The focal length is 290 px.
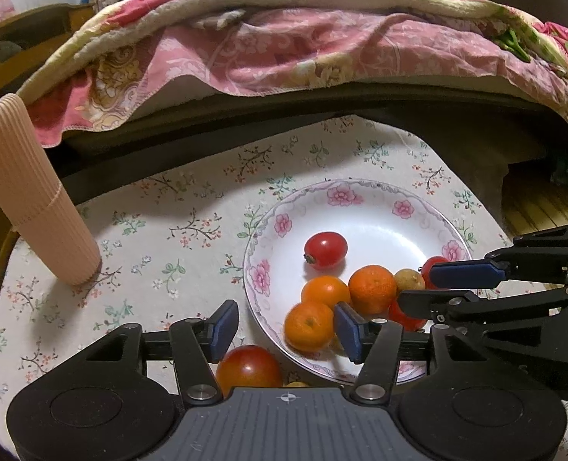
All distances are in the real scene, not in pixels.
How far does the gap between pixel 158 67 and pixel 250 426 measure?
0.284m

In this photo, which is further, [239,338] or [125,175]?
[125,175]

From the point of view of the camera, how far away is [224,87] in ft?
0.846

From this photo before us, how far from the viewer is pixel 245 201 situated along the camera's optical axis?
0.991 ft

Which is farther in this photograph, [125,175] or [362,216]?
[125,175]

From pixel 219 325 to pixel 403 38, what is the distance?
395 mm

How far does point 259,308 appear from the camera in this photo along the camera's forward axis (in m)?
0.187

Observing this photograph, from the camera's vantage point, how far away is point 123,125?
0.924 feet

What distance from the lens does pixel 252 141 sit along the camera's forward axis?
0.325 meters

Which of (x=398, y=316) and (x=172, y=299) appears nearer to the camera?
(x=398, y=316)

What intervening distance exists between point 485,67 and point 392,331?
48.2 centimetres

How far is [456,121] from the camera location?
399 millimetres

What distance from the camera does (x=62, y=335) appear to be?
0.641ft

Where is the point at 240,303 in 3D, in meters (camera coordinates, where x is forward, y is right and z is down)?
(0.225, -0.035, 0.058)

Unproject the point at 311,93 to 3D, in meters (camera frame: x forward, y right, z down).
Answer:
(0.321, 0.033, -0.168)

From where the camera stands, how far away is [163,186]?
1.035ft

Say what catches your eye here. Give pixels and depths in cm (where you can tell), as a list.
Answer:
- mandarin (310, 325): 16.2 cm
- tall pink ribbed cylinder (36, 198)
- pink quilt (289, 52): 27.4 cm
- white floral plate (262, 270): 21.8 cm
- larger tomato (249, 367): 15.7 cm
- floral tablecloth (166, 220): 28.7 cm

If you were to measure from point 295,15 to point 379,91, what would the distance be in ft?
0.495
